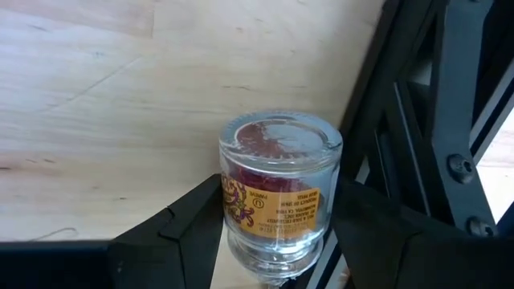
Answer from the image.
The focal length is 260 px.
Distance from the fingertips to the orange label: 34 mm.
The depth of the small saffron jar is 78 mm.
